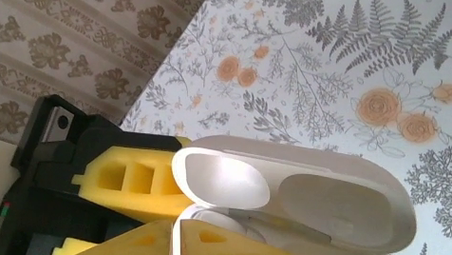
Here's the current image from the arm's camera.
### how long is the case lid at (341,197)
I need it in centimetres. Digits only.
5.9

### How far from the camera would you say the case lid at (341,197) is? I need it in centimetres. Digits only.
8.5

